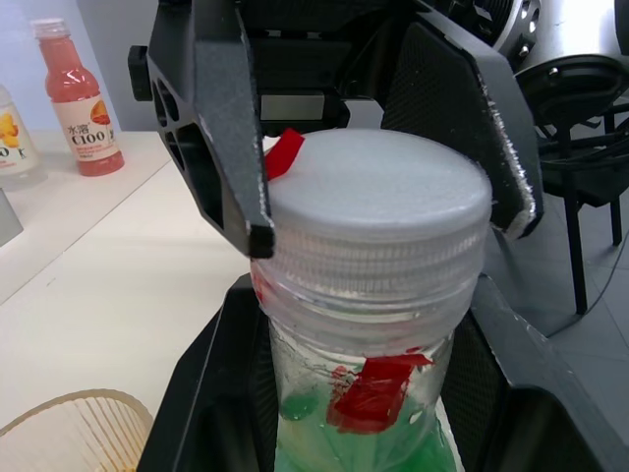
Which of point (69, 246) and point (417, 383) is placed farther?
point (69, 246)

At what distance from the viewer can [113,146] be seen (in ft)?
1.768

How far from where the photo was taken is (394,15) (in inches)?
3.65

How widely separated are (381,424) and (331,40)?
0.299 feet

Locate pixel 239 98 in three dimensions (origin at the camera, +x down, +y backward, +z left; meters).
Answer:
(-0.022, -0.062, 0.012)

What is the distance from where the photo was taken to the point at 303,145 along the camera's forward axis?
0.207ft

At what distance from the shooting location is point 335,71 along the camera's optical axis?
10.7cm

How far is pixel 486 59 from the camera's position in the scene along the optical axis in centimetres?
7.1

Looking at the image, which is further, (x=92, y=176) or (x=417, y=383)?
(x=92, y=176)

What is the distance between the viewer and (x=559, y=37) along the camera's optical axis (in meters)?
0.178

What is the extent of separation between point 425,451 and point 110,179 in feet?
1.812

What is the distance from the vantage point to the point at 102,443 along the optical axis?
0.516ft

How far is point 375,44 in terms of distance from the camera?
100 mm

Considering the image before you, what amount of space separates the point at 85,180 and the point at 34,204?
72mm

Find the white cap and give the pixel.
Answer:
(379, 196)

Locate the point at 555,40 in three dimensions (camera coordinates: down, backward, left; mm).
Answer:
(-92, -179, -115)

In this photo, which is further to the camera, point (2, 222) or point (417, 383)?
point (2, 222)

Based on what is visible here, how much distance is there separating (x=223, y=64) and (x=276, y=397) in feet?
0.191
